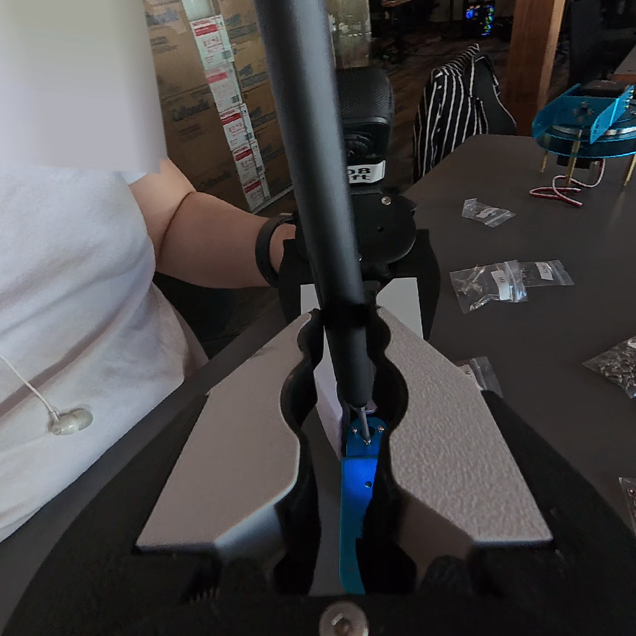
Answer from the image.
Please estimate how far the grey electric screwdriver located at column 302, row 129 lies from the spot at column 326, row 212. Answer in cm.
2.1 cm

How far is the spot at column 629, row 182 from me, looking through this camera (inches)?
18.4 in

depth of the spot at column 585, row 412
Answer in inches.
9.5 in

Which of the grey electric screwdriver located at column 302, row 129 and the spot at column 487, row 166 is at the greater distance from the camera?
The spot at column 487, row 166

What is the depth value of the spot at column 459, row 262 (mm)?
399 mm

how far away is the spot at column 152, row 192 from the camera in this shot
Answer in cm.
41.9 cm

